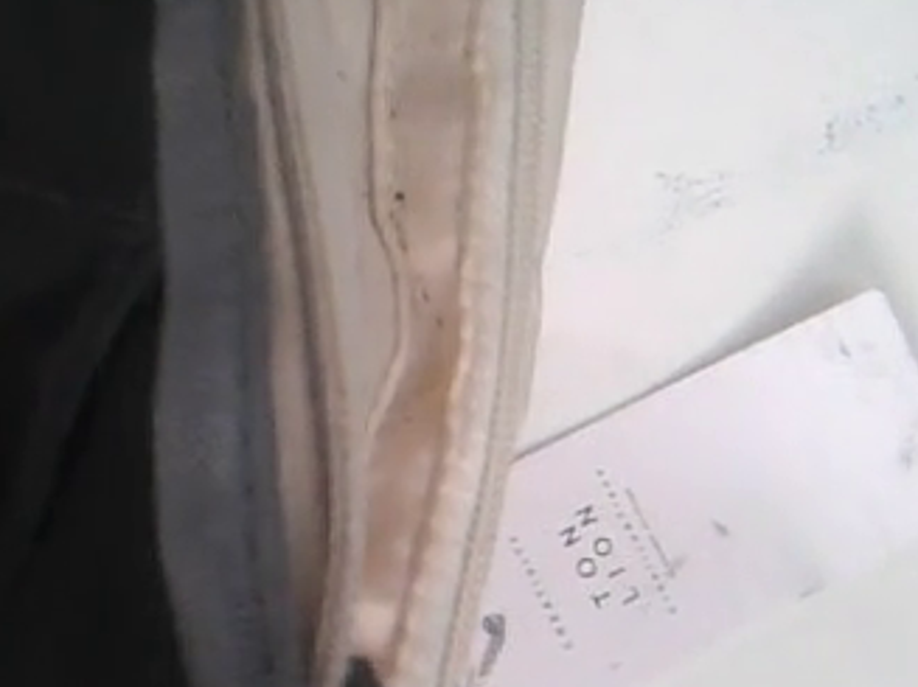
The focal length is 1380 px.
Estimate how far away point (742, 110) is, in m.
0.285
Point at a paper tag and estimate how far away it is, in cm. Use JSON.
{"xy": [728, 522], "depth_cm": 26.6}
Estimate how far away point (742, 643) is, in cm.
26.1
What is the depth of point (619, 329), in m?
0.270
